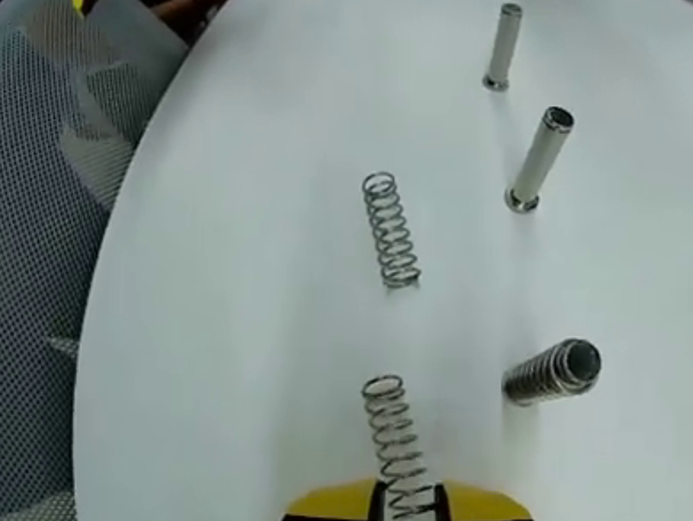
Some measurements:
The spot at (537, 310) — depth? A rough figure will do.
142 mm.
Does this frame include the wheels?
No.
